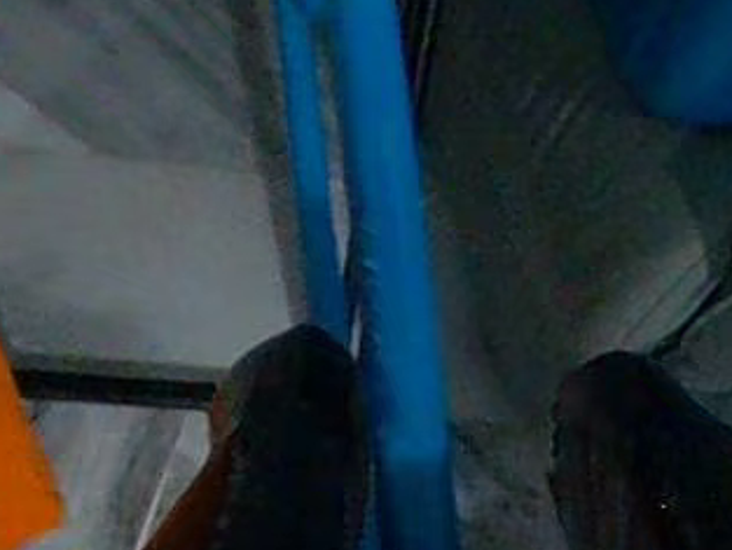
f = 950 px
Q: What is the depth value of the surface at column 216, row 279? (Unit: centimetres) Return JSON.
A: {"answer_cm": 86.0}
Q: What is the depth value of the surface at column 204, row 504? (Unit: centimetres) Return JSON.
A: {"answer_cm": 7.0}
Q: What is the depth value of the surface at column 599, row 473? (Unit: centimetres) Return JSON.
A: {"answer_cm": 8.3}
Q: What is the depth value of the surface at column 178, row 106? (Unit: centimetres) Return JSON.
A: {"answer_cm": 96.6}
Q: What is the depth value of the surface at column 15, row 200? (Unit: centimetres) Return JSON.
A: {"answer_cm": 85.9}
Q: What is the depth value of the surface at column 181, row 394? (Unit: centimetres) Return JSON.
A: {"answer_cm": 78.2}
